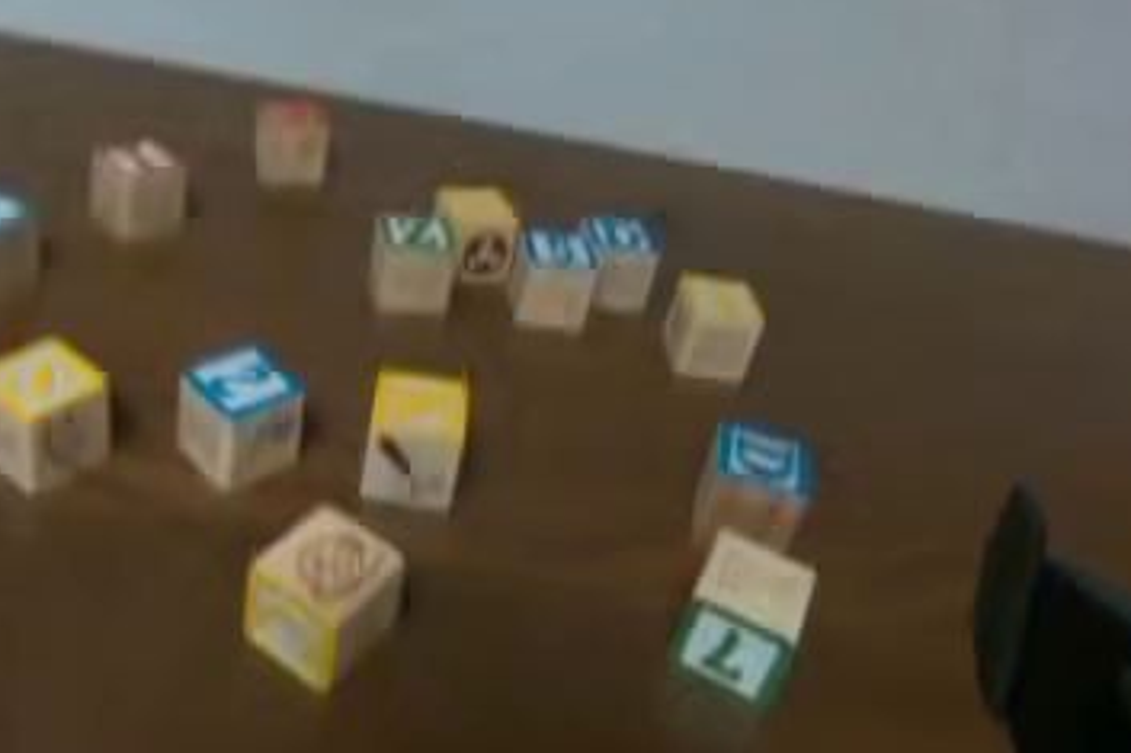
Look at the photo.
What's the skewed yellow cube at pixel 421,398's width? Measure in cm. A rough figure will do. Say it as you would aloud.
Three centimetres

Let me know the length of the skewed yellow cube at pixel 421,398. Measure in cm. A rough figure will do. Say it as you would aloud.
Four centimetres

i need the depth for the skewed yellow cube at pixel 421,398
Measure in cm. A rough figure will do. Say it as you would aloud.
Thirty-four centimetres

